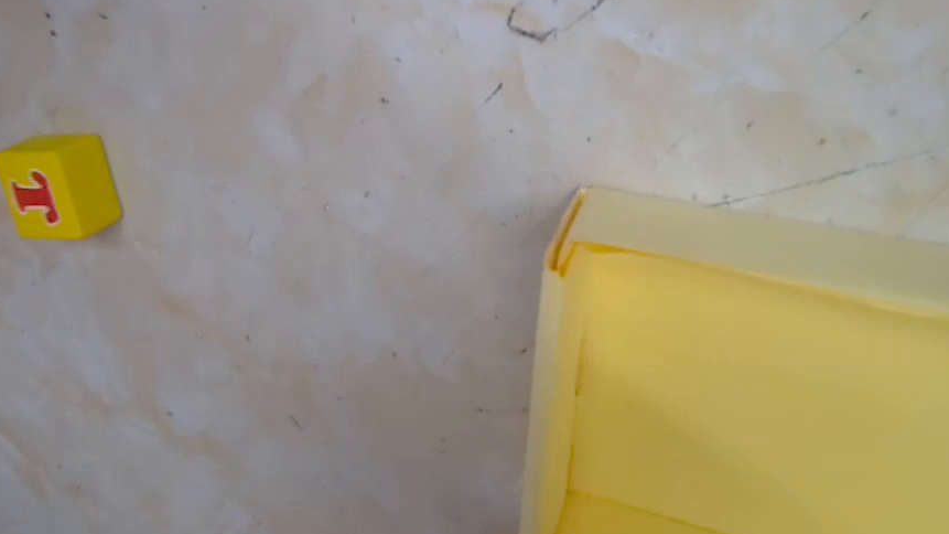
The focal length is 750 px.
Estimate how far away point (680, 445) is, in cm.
22.0
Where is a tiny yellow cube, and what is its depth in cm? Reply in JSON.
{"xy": [58, 177], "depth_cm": 24.0}
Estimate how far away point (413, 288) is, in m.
0.232
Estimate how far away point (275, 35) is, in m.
0.216
